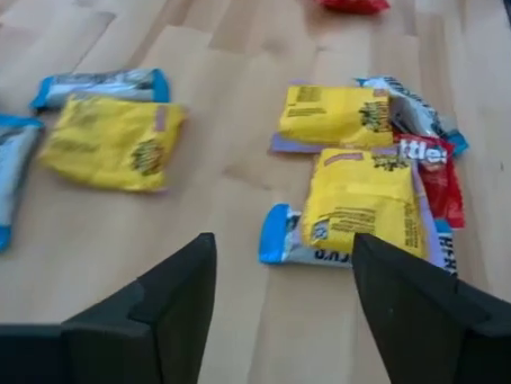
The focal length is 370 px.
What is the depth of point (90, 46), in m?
0.289
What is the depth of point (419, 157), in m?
0.227
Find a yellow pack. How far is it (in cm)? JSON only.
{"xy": [108, 149], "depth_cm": 21.5}
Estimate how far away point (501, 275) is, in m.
0.207
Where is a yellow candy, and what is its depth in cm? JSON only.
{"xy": [364, 198], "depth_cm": 19.4}
